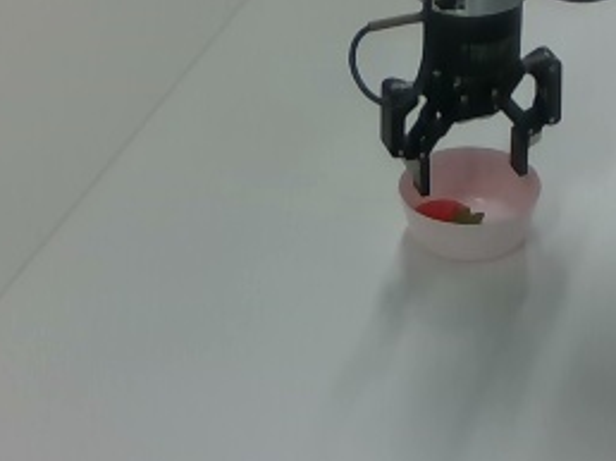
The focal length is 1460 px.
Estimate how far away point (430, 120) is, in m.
1.138
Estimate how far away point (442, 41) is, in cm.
108.1
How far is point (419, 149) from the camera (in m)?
1.141
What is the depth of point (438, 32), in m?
1.081
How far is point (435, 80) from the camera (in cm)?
111.0
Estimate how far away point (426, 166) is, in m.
1.154
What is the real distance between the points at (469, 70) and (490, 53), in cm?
2.0
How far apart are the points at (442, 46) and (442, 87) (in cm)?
4.2
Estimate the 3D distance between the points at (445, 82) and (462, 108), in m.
0.025
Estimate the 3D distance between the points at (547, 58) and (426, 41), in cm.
10.3
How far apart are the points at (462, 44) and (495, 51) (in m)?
0.026
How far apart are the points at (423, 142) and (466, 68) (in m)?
0.079
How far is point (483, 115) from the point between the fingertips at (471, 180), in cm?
6.7
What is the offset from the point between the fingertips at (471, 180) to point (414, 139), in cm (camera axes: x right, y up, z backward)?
-5.0, 3.0, 3.9
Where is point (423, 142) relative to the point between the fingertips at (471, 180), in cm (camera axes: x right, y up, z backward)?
-4.4, 2.8, 4.9
